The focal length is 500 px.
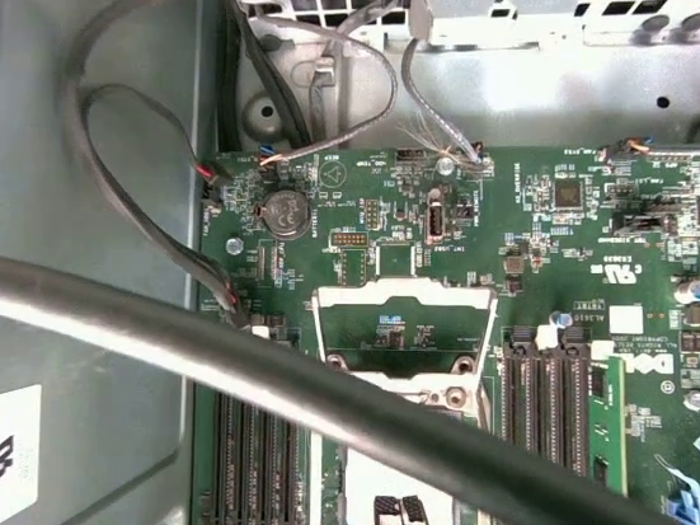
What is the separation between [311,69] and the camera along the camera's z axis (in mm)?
253

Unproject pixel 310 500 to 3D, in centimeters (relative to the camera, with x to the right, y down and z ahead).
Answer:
(-1.7, 10.1, 20.9)

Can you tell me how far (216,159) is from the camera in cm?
23.2

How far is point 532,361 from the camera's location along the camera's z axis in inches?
8.14

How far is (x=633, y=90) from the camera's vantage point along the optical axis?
235 mm

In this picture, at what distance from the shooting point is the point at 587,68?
238 mm

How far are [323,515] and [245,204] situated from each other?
140 mm

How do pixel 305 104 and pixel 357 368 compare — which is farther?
pixel 305 104

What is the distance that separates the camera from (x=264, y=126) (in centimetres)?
24.7

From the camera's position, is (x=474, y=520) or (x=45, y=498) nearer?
(x=45, y=498)

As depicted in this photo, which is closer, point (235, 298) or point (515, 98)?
point (235, 298)

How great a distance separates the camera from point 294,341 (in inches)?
8.64

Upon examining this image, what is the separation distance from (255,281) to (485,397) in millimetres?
110

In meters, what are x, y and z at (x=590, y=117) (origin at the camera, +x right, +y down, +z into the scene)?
(0.110, -0.067, 0.235)

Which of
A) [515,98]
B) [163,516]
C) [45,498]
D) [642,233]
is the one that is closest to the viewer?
[45,498]

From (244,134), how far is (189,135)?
3.5cm

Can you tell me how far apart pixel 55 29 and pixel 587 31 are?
8.74 inches

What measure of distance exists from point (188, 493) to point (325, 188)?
0.486ft

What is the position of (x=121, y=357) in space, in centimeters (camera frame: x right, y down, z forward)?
(-7.7, 3.2, 16.4)

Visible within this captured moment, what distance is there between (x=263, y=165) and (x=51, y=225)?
0.322 ft

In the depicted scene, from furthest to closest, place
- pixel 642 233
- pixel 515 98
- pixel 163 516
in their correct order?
pixel 515 98 → pixel 642 233 → pixel 163 516

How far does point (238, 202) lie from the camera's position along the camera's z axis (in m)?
0.229

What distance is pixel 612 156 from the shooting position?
0.214 m
